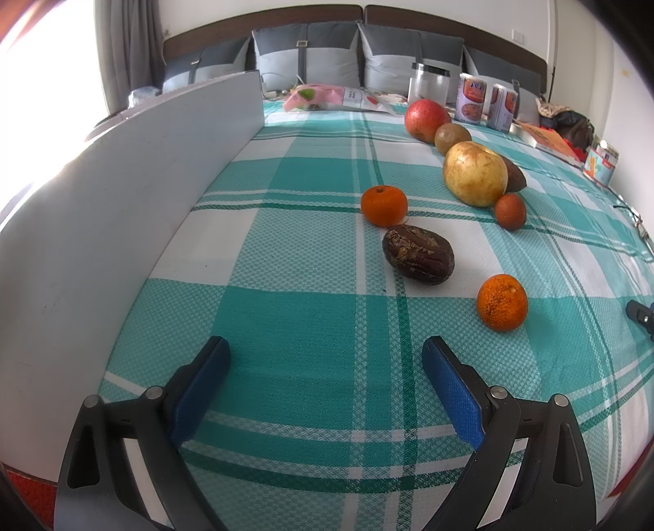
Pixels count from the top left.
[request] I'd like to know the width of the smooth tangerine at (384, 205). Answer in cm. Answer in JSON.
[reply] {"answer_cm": 3.3}
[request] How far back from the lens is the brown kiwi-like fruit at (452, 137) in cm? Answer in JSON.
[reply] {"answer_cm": 24.2}
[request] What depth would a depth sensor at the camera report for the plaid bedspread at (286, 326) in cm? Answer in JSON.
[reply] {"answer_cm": 12.4}
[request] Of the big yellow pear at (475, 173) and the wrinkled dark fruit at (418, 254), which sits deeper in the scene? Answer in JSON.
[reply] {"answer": "big yellow pear"}
